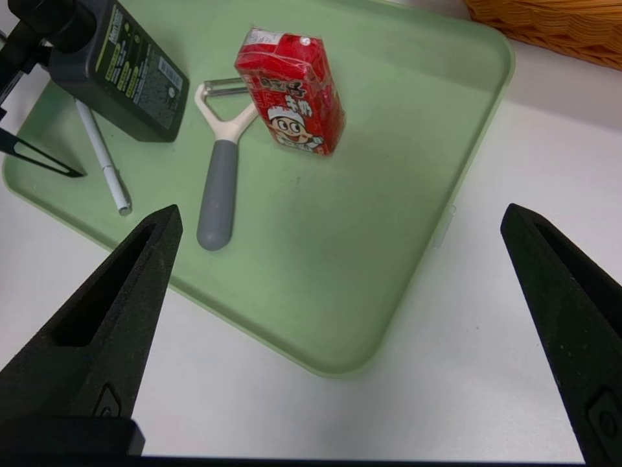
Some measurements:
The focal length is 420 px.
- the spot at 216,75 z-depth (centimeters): 35.8
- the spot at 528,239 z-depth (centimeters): 10.1
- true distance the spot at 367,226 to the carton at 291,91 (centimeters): 10.4
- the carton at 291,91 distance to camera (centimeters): 25.0
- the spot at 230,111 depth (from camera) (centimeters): 34.5
